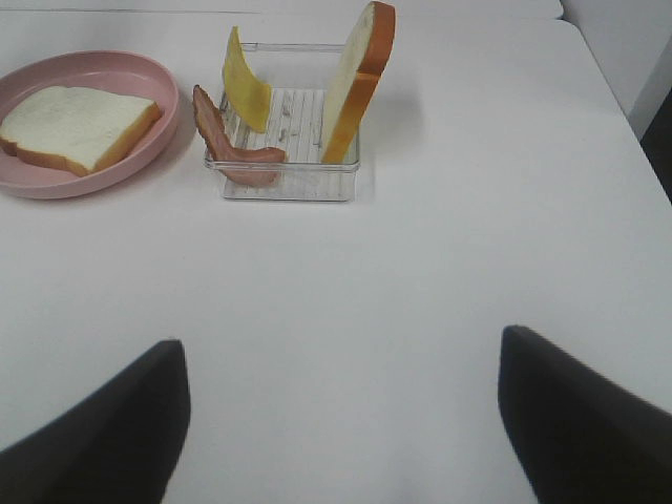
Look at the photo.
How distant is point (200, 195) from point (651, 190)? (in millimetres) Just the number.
411
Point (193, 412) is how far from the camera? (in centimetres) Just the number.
35.2
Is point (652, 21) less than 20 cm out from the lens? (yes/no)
No.
